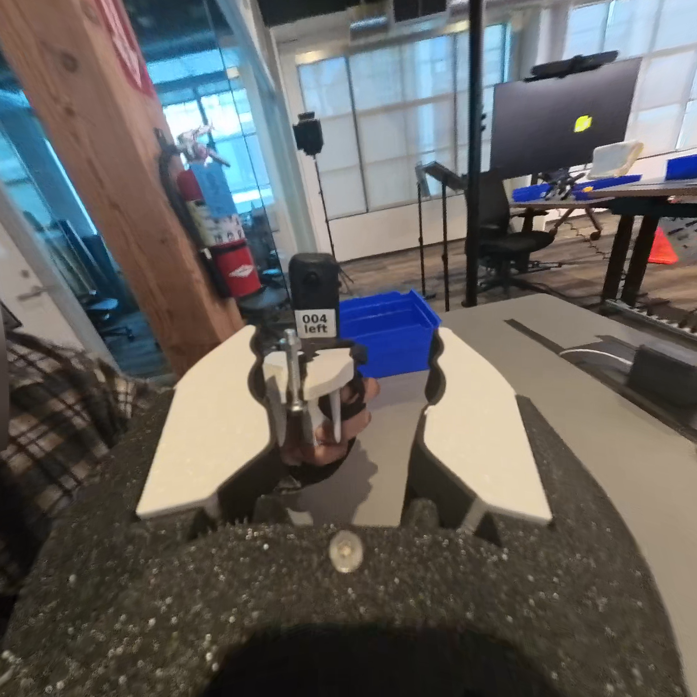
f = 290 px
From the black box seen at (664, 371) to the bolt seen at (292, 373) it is 0.522 meters.
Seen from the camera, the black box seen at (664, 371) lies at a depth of 0.398 meters.
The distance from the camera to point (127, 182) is 0.604 meters.
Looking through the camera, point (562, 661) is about 0.039 meters away.
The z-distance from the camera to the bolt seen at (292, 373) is 0.148 meters.
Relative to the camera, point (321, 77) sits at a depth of 4.102 meters.
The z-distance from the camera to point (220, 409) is 0.081 meters.
